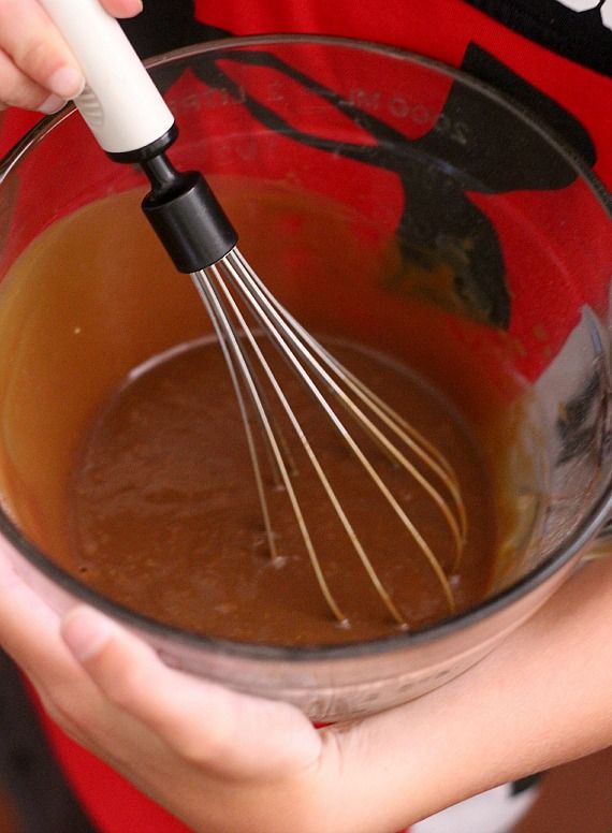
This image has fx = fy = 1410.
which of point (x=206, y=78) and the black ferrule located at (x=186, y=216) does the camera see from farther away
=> point (x=206, y=78)
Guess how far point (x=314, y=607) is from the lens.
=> about 0.472 meters
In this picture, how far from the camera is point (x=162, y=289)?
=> about 0.549 meters
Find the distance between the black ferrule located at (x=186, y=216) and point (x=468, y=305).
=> about 0.150 meters
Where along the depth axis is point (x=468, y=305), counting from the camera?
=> about 0.529 meters
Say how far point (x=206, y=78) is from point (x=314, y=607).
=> about 0.189 meters
